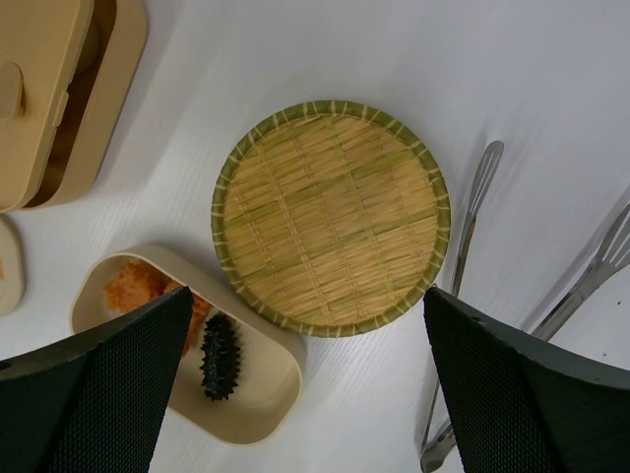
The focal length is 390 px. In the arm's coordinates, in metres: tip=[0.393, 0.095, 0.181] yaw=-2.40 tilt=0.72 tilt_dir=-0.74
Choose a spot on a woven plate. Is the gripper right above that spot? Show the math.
Woven plate: pixel (331, 211)
Spot straight below the gripper: (322, 233)
Gap right in the image ≈ 0.006 m
Gap up in the image ≈ 0.019 m
Image right, in the arm's axes = (cos(yaw), sin(yaw)) = (cos(-2.40), sin(-2.40)) = (-0.737, -0.675)
Image up, in the arm's axes = (-sin(yaw), cos(yaw)) = (0.675, -0.737)
Move = gap right * image right + gap up * image up = 0.006 * (-0.737, -0.675) + 0.019 * (0.675, -0.737) = (0.008, -0.018) m
Goal = tip + move = (0.393, 0.095) + (0.008, -0.018) = (0.401, 0.077) m
Distance to move = sqrt(0.008^2 + (-0.018)^2) = 0.01970 m
Lined up (within 0.02 m)? 0.01970 < 0.02, so yes
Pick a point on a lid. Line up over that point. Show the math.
Lid: pixel (12, 275)
Spot straight below the gripper: (322, 233)
Gap right in the image ≈ -0.271 m
Gap up in the image ≈ -0.044 m
Image right, in the arm's axes = (cos(yaw), sin(yaw)) = (cos(-2.40), sin(-2.40)) = (-0.737, -0.675)
Image up, in the arm's axes = (-sin(yaw), cos(yaw)) = (0.675, -0.737)
Move = gap right * image right + gap up * image up = -0.271 * (-0.737, -0.675) + (-0.044) * (0.675, -0.737) = (0.170, 0.215) m
Goal = tip + move = (0.393, 0.095) + (0.170, 0.215) = (0.563, 0.310) m
Distance to move = sqrt(0.170^2 + 0.215^2) = 0.274 m
Lined up to begin with (within 0.02 m)? 0.274 >= 0.02, so no
